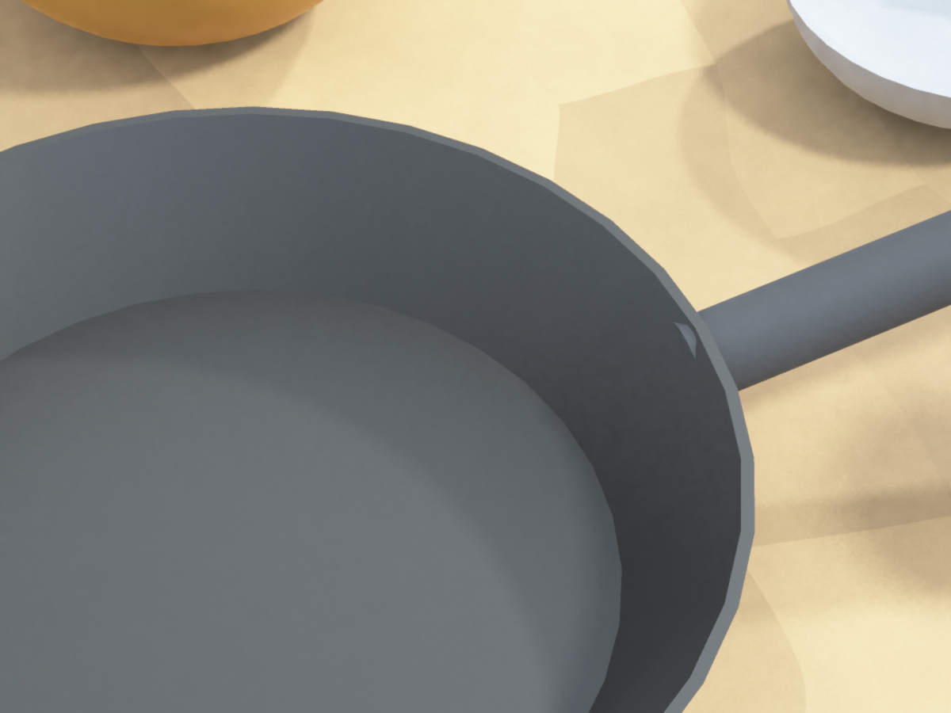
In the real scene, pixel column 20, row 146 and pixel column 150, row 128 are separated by 3 centimetres, point to point.
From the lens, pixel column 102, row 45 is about 63 centimetres away.
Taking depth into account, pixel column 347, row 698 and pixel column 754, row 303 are 13 centimetres apart.
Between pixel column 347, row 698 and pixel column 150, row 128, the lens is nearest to pixel column 347, row 698.
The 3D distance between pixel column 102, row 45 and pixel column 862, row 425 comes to 26 centimetres.
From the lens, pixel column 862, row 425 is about 52 centimetres away.
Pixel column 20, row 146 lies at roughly 53 centimetres from the camera.
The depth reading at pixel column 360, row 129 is 53 centimetres.
